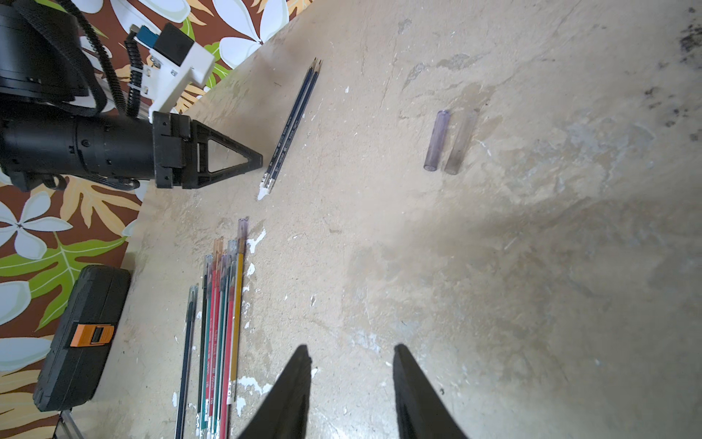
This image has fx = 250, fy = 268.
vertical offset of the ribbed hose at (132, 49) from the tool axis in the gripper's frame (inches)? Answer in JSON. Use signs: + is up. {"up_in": 5}
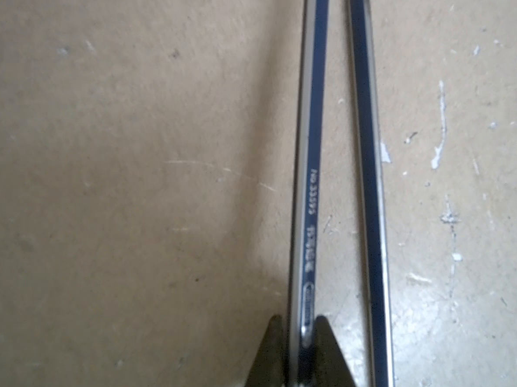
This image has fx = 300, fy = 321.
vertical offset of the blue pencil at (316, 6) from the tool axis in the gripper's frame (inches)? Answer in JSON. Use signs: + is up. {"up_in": 3}
